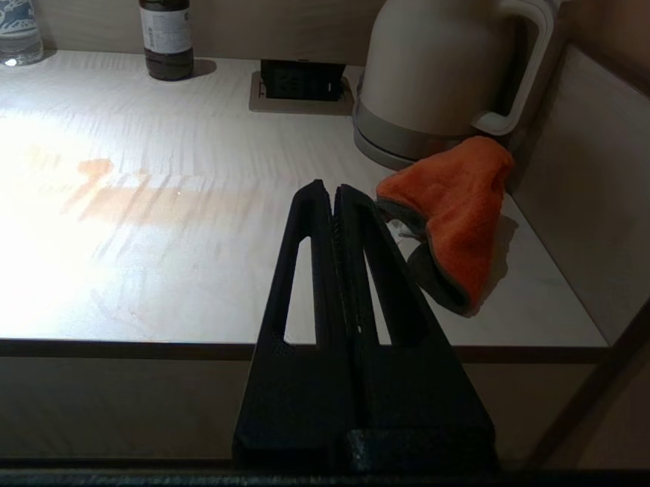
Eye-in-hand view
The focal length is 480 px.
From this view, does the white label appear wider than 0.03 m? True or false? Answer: true
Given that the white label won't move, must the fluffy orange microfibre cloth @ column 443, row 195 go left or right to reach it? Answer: left
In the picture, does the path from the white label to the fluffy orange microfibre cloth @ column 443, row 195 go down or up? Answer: down
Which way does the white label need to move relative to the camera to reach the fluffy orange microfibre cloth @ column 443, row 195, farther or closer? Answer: closer
